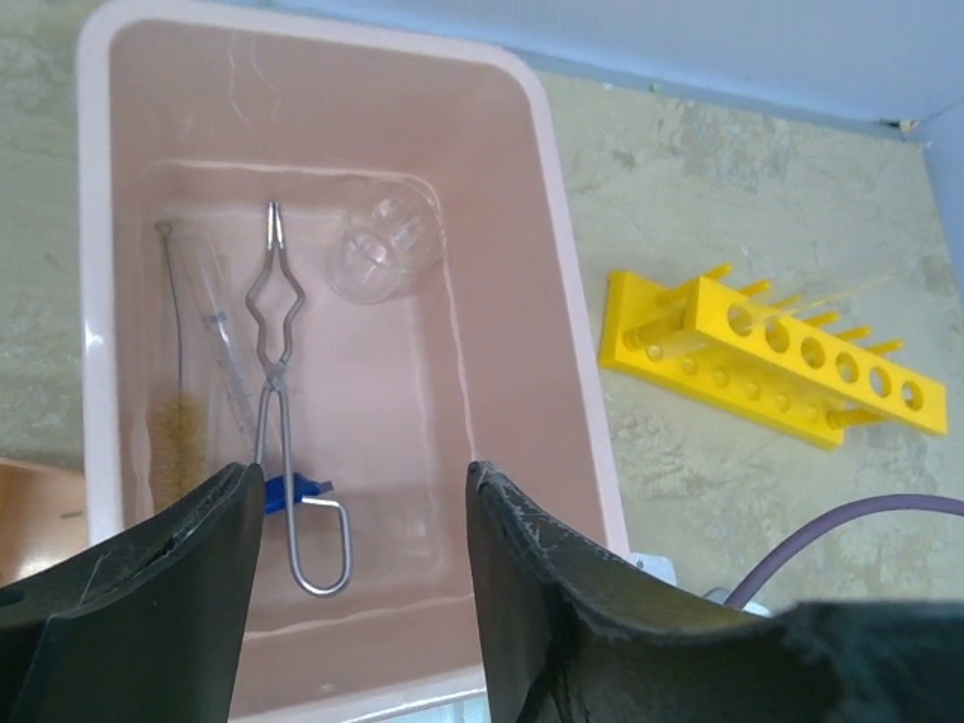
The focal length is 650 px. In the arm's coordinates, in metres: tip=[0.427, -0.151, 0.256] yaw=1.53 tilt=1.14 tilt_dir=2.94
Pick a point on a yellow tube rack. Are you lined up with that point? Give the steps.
Yellow tube rack: at (824, 390)
Where the gripper would land if lowered vertically: (237, 522)
Offset right in the image ≈ 0.367 m
Offset up in the image ≈ 0.088 m
Image right, in the arm's axes = (cos(yaw), sin(yaw)) = (cos(1.53), sin(1.53)) = (0.041, 0.999)
Image up, in the arm's axes = (-sin(yaw), cos(yaw)) = (-0.999, 0.041)
Move = offset right × image right + offset up × image up = 0.367 × (0.041, 0.999) + 0.088 × (-0.999, 0.041) = (-0.073, 0.370) m
New position = tip + move = (0.427, -0.151) + (-0.073, 0.370) = (0.354, 0.219) m
Length of the move = √((-0.073)² + 0.370²) = 0.377 m
Lined up (within 0.02 m)? 0.377 ≥ 0.02, so no
